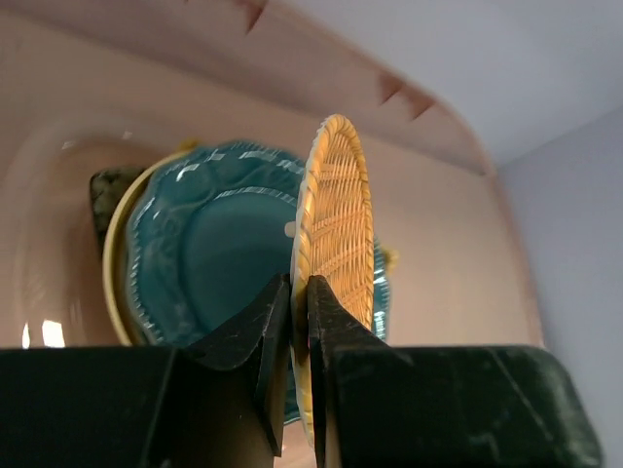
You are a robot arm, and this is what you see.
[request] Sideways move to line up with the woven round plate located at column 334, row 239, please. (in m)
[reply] Right 0.015 m
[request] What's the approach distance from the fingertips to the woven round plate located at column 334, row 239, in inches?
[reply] Roughly 1.2 in
